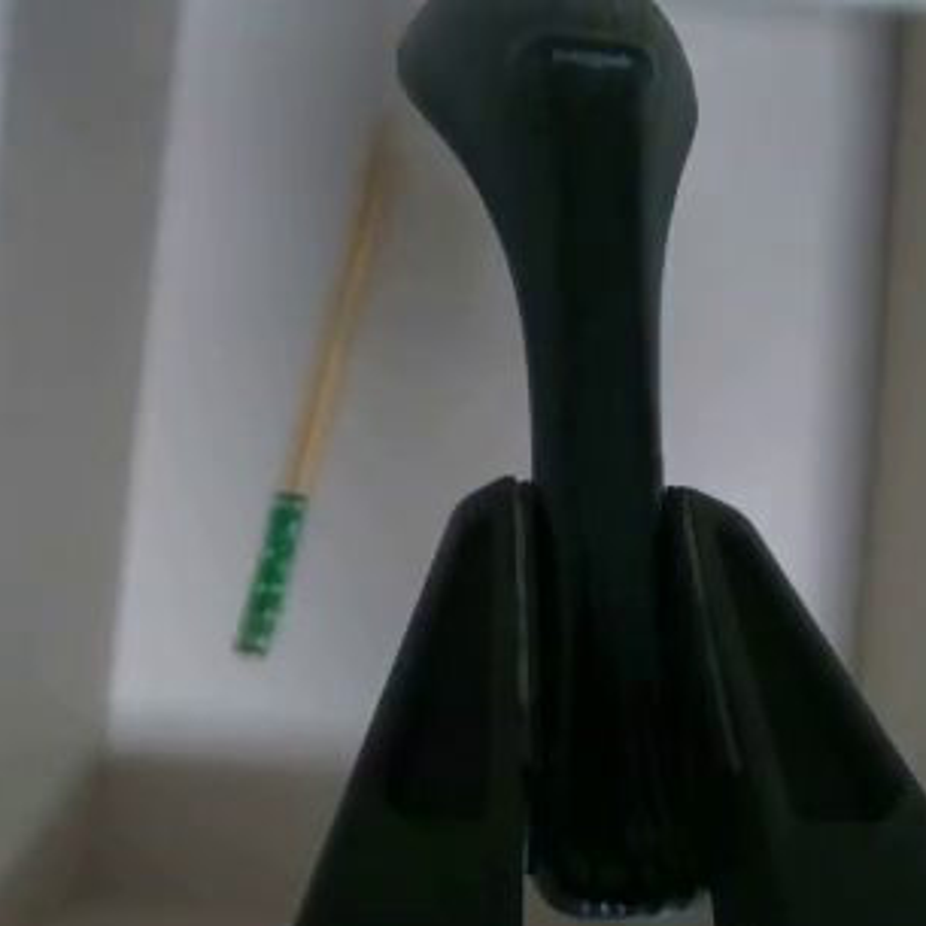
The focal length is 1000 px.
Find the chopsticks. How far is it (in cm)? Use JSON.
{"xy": [317, 426], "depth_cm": 45.5}
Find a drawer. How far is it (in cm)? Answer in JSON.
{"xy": [28, 456], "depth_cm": 35.0}
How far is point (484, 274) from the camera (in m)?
0.464
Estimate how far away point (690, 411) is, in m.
0.455
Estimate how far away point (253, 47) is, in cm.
45.7
